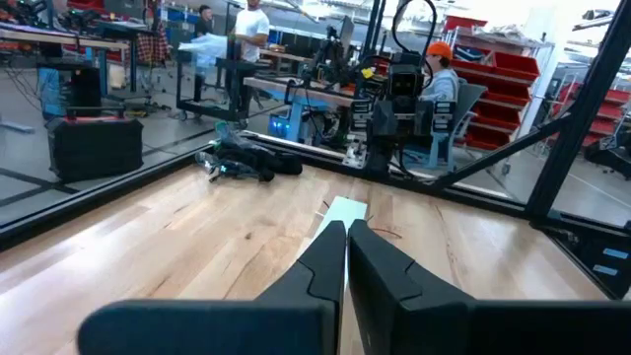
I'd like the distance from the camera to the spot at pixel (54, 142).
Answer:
The camera is 163.6 cm from the spot at pixel (54, 142).
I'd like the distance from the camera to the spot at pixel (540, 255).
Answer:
The camera is 51.1 cm from the spot at pixel (540, 255).
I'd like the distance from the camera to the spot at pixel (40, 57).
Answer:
The camera is 212.6 cm from the spot at pixel (40, 57).
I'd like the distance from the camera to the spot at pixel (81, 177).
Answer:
The camera is 175.9 cm from the spot at pixel (81, 177).
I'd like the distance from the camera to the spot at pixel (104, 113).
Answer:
The camera is 240.5 cm from the spot at pixel (104, 113).
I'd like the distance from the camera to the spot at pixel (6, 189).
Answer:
The camera is 151.5 cm from the spot at pixel (6, 189).
